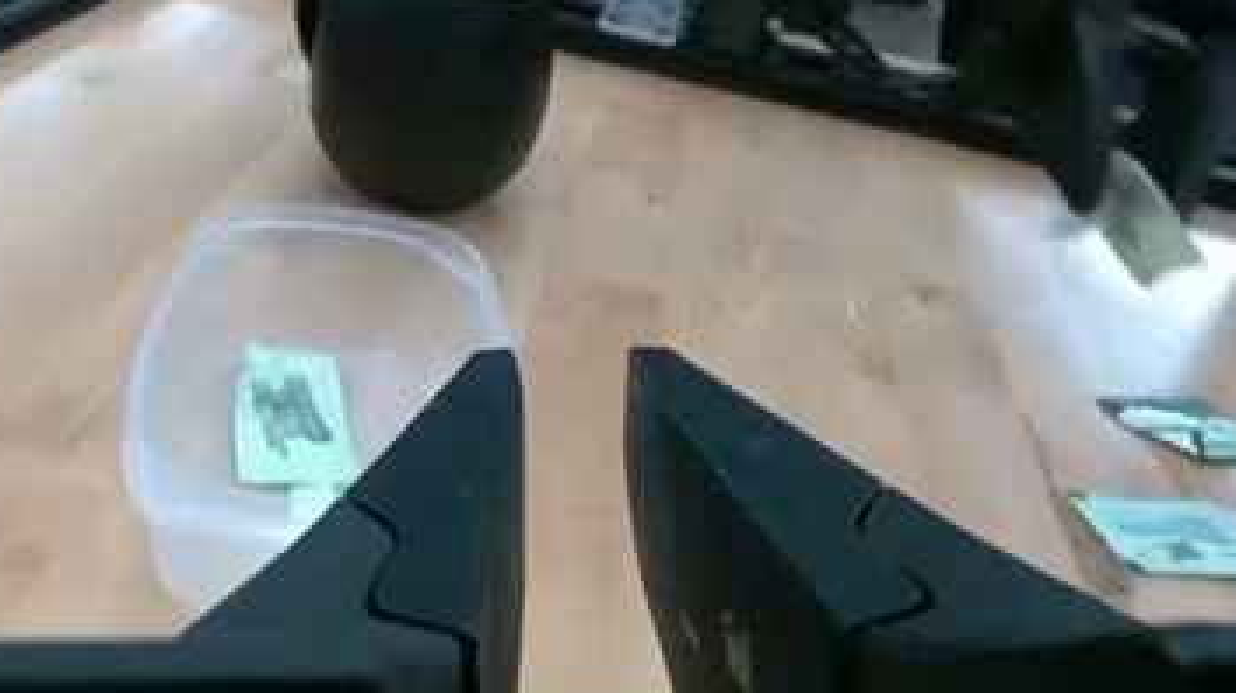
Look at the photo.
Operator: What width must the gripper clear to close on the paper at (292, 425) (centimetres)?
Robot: 3.3 centimetres
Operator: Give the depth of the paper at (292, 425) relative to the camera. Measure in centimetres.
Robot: 34.8 centimetres
